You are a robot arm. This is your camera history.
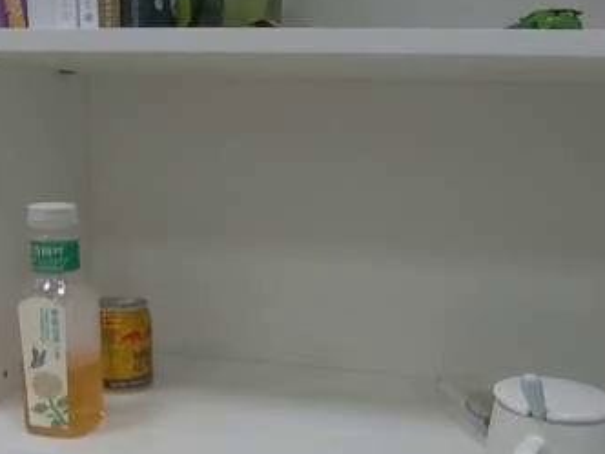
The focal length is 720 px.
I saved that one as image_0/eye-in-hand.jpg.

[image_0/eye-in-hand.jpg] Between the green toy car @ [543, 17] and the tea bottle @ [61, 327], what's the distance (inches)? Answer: 18.1
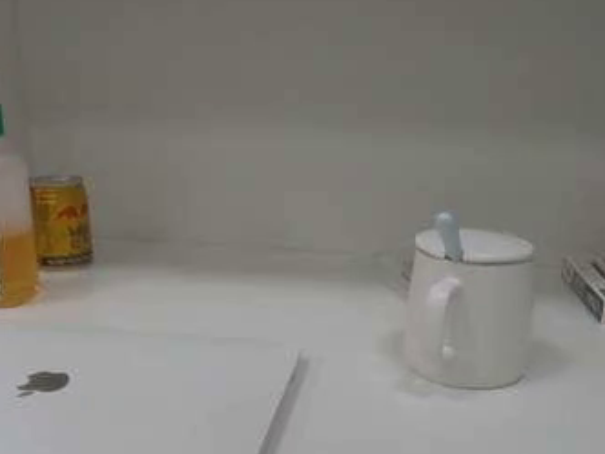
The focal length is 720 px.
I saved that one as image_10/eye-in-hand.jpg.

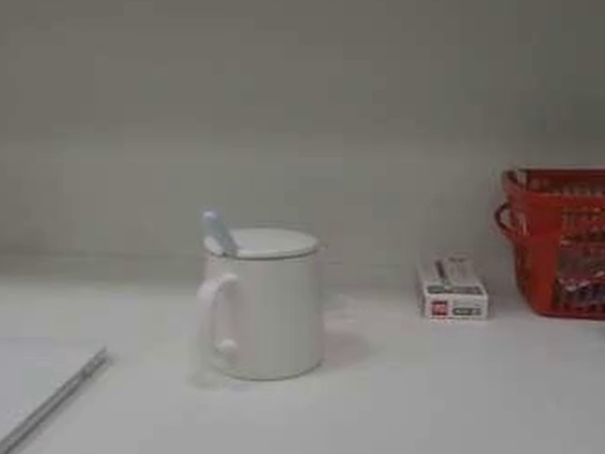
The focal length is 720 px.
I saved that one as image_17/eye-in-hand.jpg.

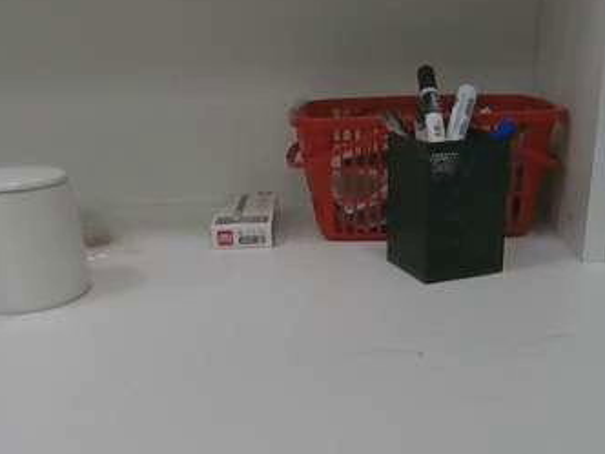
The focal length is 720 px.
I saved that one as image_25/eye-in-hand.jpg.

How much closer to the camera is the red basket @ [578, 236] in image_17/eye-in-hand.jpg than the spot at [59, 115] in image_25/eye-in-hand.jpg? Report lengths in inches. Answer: 8.9
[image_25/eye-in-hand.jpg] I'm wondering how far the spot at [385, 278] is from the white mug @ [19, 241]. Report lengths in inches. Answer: 10.9
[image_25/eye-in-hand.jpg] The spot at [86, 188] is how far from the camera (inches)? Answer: 33.6
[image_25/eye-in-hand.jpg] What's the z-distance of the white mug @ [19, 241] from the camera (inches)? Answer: 20.4
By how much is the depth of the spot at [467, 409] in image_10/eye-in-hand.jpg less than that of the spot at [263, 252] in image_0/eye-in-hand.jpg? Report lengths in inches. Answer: 14.5
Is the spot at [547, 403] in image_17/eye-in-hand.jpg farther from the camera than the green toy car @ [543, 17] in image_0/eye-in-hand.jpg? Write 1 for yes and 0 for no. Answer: 0
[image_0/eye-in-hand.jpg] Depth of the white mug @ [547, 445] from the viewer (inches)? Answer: 17.6
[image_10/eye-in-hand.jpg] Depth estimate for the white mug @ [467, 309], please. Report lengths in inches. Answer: 18.7
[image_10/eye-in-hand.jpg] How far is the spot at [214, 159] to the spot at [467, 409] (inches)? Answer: 18.6
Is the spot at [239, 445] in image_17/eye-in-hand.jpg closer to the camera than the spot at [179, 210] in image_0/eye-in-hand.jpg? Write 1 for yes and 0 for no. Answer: 1
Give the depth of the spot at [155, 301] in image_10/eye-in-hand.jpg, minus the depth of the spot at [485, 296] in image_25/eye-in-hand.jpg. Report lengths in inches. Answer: 5.3
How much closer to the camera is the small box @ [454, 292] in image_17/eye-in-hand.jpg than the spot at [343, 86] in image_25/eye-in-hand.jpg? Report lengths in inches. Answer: 6.1
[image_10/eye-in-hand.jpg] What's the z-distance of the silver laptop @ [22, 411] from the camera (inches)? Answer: 16.7
